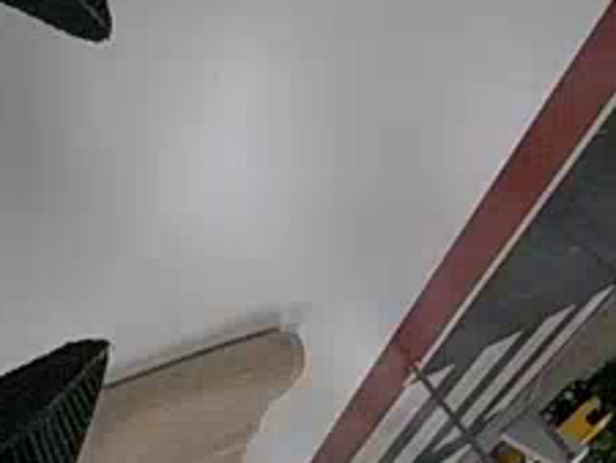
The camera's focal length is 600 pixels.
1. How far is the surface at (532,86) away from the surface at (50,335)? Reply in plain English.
Roughly 383 mm in a straight line.
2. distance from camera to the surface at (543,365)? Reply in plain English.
I'd say 6469 mm.
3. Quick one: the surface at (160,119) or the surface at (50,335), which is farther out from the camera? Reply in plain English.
The surface at (50,335) is the farther one.
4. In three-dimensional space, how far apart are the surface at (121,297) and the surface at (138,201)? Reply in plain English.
About 76 mm.
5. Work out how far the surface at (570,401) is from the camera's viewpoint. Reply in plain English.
8317 mm.
